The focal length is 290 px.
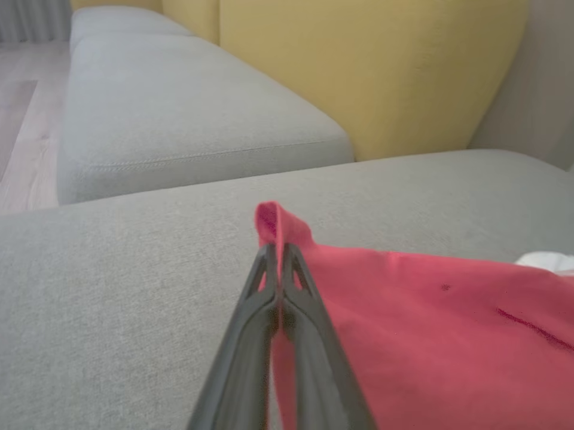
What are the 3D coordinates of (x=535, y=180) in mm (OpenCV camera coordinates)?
(397, -55, 468)

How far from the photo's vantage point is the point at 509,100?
69.0 centimetres

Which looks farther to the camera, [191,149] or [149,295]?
[191,149]

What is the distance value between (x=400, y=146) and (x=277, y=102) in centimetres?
29.0

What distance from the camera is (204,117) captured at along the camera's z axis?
1.779 feet

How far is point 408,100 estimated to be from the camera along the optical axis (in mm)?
592

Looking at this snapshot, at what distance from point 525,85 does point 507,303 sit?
0.695 m

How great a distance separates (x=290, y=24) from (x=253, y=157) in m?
0.548

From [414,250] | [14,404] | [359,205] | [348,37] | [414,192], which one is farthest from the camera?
[348,37]

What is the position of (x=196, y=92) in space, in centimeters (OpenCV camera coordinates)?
(-19.1, -25.9, 61.9)

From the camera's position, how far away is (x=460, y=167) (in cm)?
47.0

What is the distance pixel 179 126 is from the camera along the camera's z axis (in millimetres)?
506

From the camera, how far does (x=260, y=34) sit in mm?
1000

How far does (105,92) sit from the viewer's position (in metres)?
0.598

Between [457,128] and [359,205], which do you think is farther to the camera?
[457,128]

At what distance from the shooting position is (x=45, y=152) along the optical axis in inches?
42.00

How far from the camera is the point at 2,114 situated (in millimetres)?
1279

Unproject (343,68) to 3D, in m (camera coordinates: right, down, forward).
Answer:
(0.131, -0.341, 0.692)

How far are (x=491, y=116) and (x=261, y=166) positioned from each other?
60.2 cm

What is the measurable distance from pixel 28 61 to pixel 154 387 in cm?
285.0

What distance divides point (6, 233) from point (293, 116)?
509 millimetres

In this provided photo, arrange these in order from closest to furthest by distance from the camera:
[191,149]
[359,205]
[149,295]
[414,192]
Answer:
[149,295] < [359,205] < [414,192] < [191,149]

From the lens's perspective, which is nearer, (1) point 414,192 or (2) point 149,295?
(2) point 149,295
